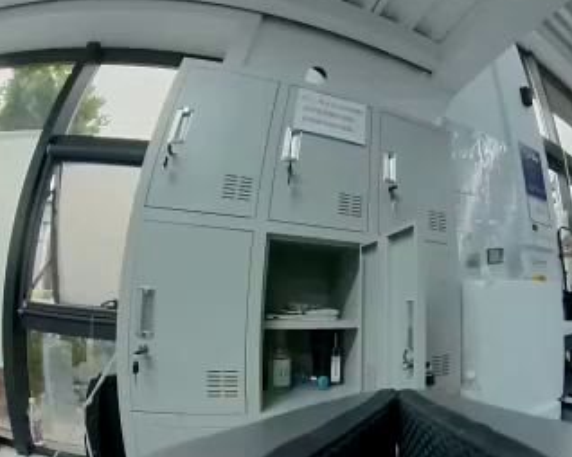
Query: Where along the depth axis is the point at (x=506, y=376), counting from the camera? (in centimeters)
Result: I'd say 55.2 centimeters.
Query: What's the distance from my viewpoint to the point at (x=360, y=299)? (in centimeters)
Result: The camera is 64.1 centimeters from the point at (x=360, y=299).
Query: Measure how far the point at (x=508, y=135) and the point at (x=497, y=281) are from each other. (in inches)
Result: I get 61.3 inches.
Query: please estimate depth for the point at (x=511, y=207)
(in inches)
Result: Roughly 33.7 inches from the viewpoint.
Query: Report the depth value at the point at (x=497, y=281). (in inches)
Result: That's 24.6 inches.
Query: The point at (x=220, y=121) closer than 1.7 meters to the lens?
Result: Yes
